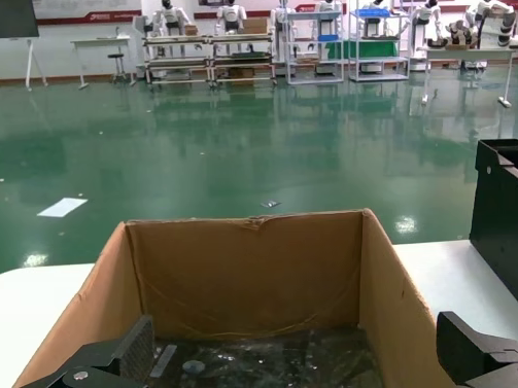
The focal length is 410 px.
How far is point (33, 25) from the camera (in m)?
5.70
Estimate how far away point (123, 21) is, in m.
6.29
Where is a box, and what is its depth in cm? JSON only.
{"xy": [269, 275], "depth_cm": 40.7}
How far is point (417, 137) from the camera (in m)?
3.68
